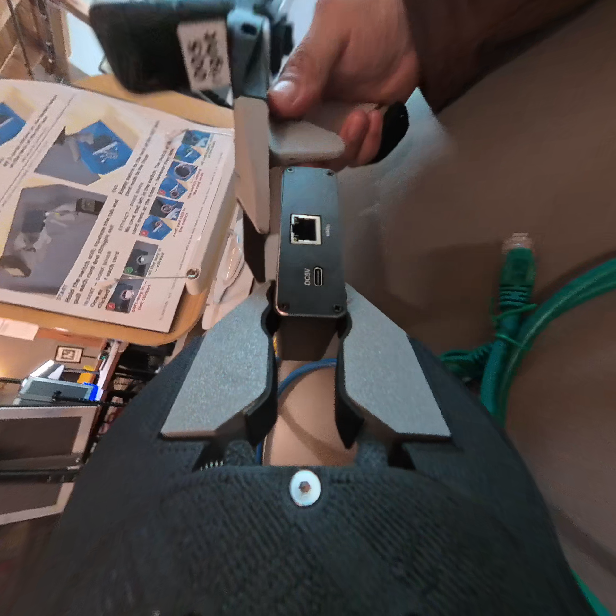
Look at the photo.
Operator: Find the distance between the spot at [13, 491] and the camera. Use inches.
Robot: about 20.6 inches
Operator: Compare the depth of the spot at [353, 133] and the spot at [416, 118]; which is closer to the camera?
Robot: the spot at [353, 133]
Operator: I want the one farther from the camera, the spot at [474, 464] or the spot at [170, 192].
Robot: the spot at [170, 192]
